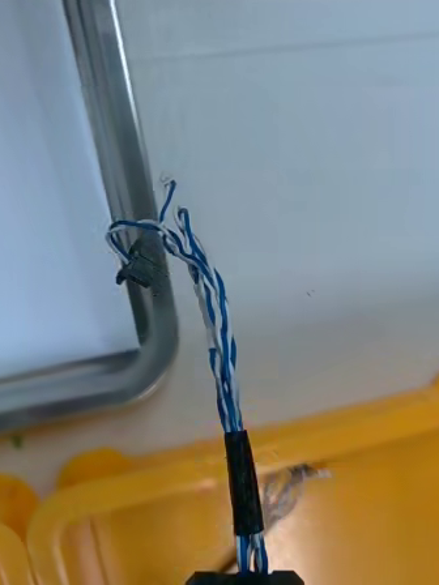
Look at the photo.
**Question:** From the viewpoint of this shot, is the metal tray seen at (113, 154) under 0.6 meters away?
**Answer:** Yes

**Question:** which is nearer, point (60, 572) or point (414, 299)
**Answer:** point (60, 572)

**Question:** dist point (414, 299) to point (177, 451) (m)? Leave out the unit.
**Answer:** 0.181

